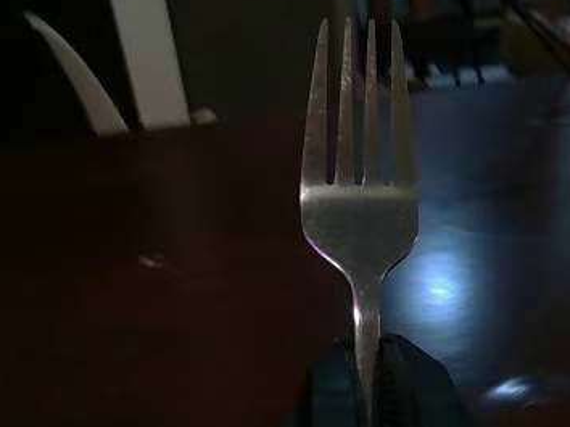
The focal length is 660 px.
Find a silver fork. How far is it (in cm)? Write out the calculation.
Position in the image: (359, 223)
Edges: (301, 223), (415, 215)
Span in the image = sqrt((415 - 301)^2 + (223 - 215)^2) = 114 px
Real span ≈ 2.2 cm
Distance from the camera = focal length * real span / span in the image = 660 * 2.2 / 114 = 12.7 cm
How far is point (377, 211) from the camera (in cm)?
12.4
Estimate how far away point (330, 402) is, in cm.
9.1
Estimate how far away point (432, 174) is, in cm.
42.8
